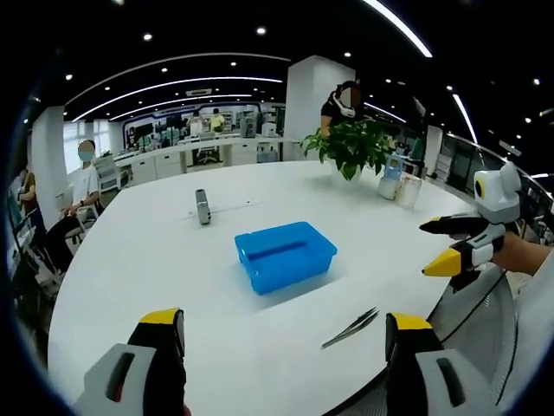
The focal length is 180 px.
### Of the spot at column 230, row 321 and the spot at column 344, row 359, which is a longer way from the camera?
the spot at column 230, row 321

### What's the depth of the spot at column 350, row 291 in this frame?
30.9 centimetres

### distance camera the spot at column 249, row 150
255.0 centimetres

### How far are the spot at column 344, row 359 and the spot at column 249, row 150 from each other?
276.3 centimetres

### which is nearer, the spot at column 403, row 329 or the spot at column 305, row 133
the spot at column 403, row 329

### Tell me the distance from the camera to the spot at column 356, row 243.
44.4 centimetres

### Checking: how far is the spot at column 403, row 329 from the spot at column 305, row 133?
326.6 centimetres

